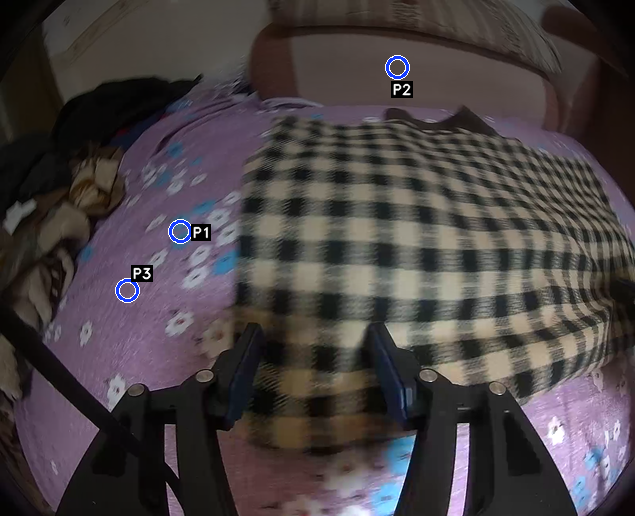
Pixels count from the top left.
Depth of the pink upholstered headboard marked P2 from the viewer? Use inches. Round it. approx. 13 in
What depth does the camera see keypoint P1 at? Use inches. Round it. approx. 8 in
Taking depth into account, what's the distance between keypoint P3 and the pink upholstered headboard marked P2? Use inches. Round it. approx. 22 in
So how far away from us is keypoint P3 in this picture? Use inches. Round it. approx. 7 in
